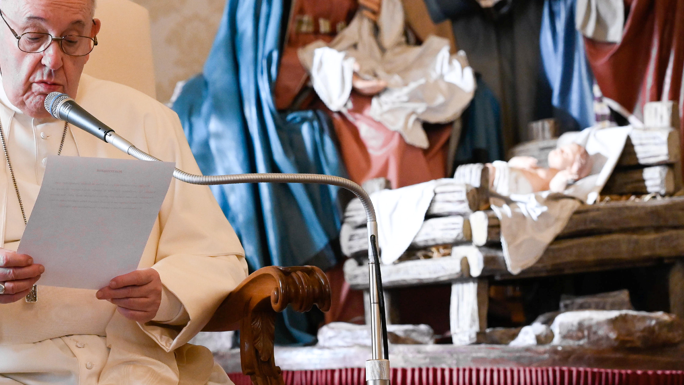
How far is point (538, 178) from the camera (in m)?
7.31
